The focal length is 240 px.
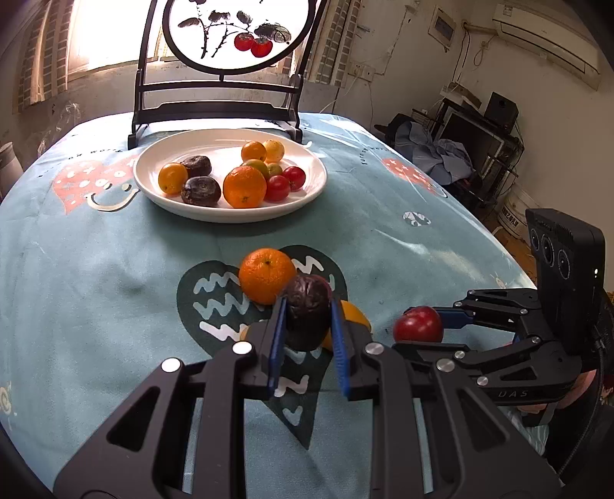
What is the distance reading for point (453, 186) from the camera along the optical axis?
903 mm

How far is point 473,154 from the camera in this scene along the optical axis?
1120 mm

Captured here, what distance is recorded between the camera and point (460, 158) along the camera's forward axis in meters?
1.068

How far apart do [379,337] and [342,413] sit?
0.244ft

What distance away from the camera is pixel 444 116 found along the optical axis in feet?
4.120

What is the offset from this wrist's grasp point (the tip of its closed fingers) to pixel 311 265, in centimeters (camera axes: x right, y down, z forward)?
(0.4, -1.4, 9.0)

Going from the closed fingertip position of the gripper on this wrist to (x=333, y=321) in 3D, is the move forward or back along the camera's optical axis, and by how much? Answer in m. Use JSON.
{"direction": "back", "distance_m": 0.024}

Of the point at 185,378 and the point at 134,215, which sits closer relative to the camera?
the point at 185,378

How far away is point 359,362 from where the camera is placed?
7.5 centimetres

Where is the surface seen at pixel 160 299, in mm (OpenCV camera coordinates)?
(-113, 43, 152)

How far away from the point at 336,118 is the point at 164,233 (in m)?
0.676

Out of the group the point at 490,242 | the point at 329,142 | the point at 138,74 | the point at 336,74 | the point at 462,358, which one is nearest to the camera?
the point at 462,358

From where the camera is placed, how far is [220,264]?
0.193m

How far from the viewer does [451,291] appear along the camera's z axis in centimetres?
23.6

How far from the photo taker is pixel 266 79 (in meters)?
0.905

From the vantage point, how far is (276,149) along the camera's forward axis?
1.080 ft

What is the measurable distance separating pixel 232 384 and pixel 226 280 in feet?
0.429

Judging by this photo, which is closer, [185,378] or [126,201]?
[185,378]

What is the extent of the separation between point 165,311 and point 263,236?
0.119 metres

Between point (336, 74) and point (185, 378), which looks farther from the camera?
point (336, 74)

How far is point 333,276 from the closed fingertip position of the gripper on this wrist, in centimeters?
8.9

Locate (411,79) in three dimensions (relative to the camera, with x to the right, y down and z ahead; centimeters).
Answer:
(66.9, -104.9, 112.9)

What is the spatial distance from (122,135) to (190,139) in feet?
0.645

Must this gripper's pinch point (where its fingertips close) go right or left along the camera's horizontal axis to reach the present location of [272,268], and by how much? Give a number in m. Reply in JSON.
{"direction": "left", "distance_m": 0.025}

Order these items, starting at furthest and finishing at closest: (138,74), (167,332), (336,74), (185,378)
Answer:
(336,74), (138,74), (167,332), (185,378)

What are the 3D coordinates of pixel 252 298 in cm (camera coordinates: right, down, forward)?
(-4.1, 4.1, 17.0)

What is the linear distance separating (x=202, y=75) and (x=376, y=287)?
1083 mm
